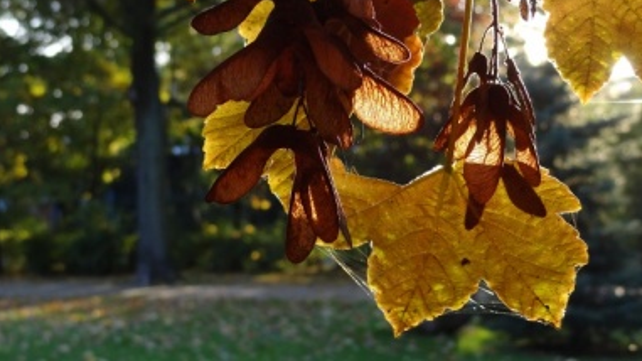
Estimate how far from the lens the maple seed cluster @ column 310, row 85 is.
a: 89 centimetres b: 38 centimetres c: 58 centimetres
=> c
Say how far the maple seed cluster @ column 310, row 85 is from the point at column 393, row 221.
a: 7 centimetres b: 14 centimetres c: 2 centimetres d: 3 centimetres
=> b
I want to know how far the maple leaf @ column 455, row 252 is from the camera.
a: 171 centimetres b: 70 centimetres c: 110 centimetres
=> b
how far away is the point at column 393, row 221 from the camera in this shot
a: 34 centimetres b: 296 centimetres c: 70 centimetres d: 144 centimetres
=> c
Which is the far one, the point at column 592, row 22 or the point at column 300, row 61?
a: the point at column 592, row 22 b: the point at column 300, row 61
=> a
